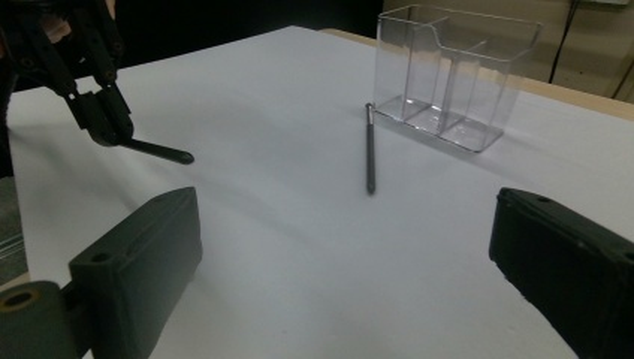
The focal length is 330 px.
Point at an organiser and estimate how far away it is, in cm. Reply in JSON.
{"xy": [455, 54], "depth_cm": 26.6}
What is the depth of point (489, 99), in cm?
26.3
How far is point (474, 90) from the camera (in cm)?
26.8
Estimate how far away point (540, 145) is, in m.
0.300
